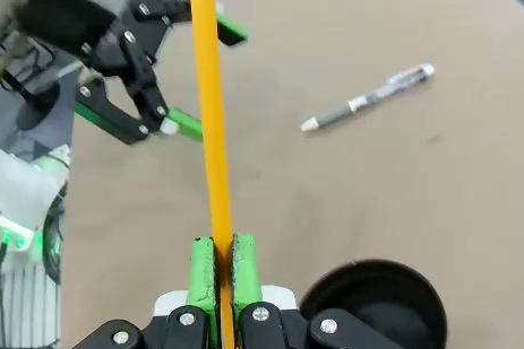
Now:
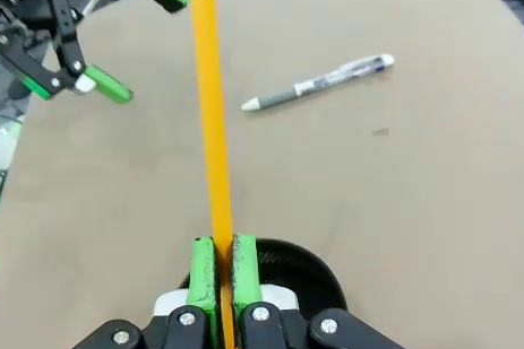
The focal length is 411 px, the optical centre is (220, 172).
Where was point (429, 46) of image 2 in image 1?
[462, 52]
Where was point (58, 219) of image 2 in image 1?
[132, 255]
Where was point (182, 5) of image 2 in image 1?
[241, 38]
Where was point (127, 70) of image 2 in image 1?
[172, 99]
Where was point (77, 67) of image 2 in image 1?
[161, 111]
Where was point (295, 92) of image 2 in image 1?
[350, 108]
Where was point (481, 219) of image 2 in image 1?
out of view
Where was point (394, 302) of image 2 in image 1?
[469, 291]
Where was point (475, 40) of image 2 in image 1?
[502, 41]
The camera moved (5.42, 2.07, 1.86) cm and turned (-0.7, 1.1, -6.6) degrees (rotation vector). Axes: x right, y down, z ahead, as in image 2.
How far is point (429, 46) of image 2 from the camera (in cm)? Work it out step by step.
Match in image 1: (462, 52)
Lens distortion: too large to triangulate
Depth by eye ≈ 33.3 cm
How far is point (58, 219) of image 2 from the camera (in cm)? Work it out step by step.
Match in image 1: (132, 255)
Lens distortion: too large to triangulate
Depth by eye ≈ 37.7 cm
